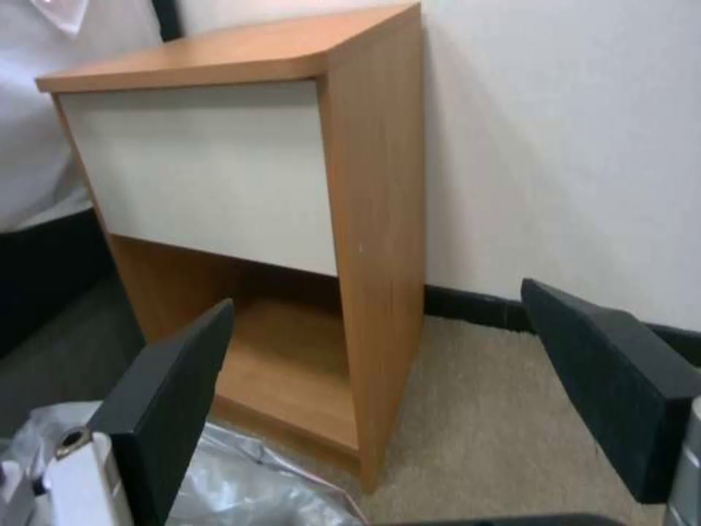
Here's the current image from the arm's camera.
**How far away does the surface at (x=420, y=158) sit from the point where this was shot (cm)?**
60.6 centimetres.

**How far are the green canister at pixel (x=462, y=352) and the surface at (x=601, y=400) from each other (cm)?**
There isn't a green canister in this view.

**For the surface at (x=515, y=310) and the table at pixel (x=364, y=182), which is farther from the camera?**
The surface at (x=515, y=310).

